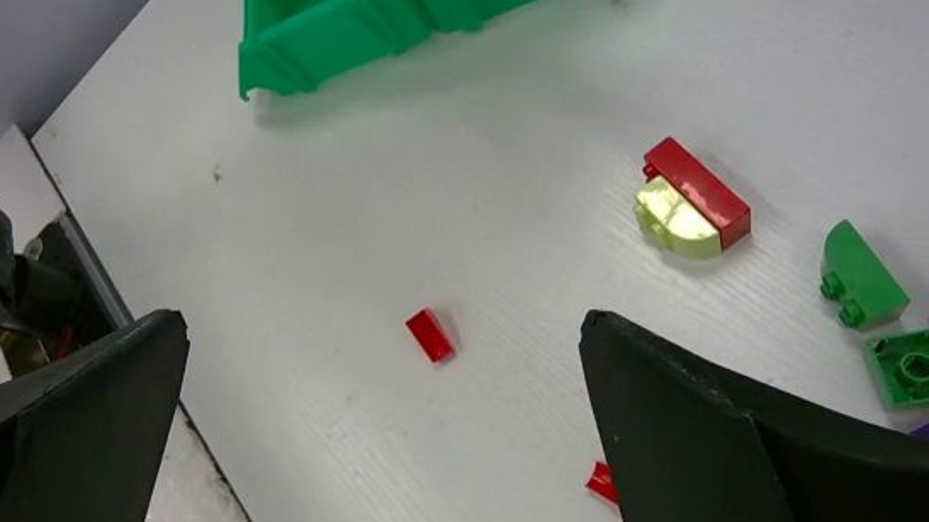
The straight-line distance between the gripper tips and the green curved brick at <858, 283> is 28.3 centimeters.
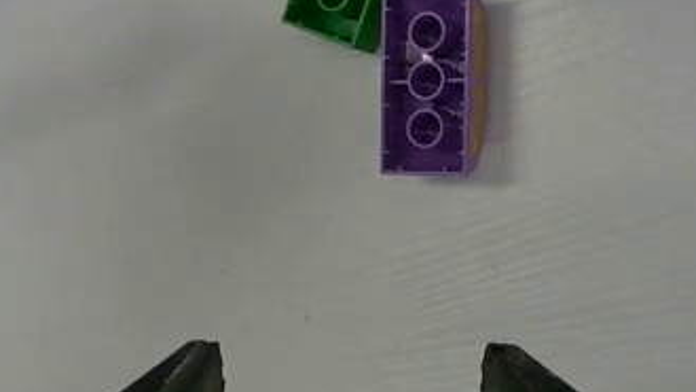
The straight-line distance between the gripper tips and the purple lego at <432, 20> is 16.6 centimeters.
